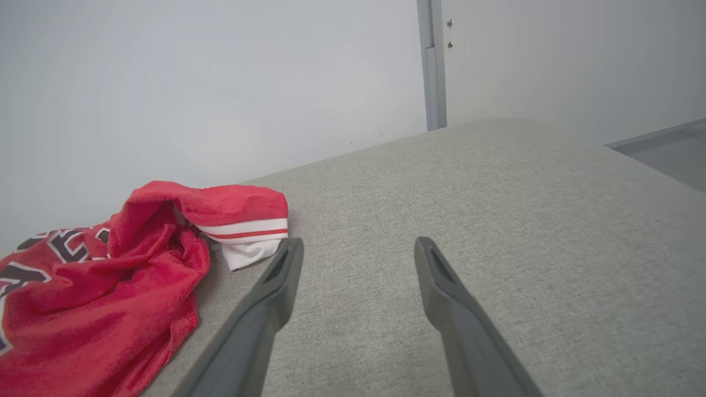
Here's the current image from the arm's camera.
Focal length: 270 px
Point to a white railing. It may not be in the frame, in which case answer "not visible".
not visible

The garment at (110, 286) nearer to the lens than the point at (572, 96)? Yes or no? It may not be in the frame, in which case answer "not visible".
Yes

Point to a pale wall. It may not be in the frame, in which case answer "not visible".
(193, 82)

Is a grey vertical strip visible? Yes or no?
Yes

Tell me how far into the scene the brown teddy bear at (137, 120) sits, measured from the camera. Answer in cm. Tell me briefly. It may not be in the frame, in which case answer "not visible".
not visible

